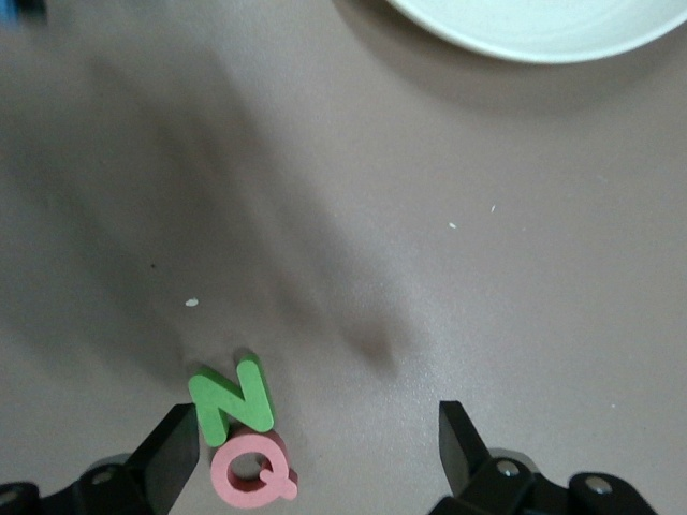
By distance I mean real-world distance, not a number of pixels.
1. Please compute the straight-line distance between the point at [368, 279] and the point at [142, 268].
3.7 in.
2. depth from camera for the point at [312, 352]
7.0 in.
3. From this vantage point, how far off is the point at [142, 268]?
6.6 in.
4. How much distance separates the camera from the point at [83, 78]?
6.4 in.
5. Range to the point at [368, 279]?
7.1 in.
6. How far is the point at [391, 262] from me, looking through this camera?
7.1 in.
